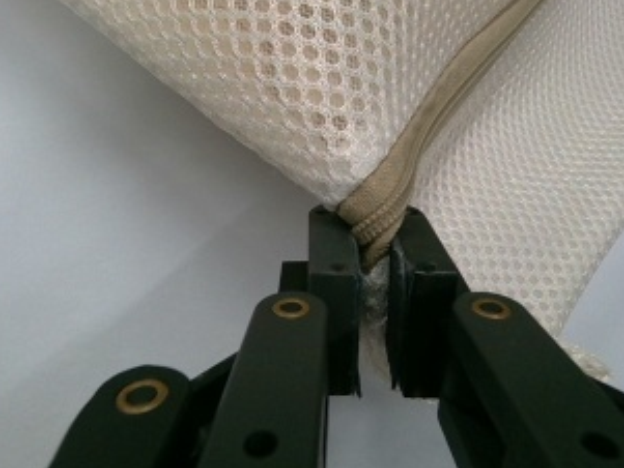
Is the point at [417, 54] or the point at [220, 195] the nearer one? the point at [417, 54]
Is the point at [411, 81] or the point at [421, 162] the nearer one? the point at [411, 81]
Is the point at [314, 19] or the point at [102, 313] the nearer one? the point at [314, 19]
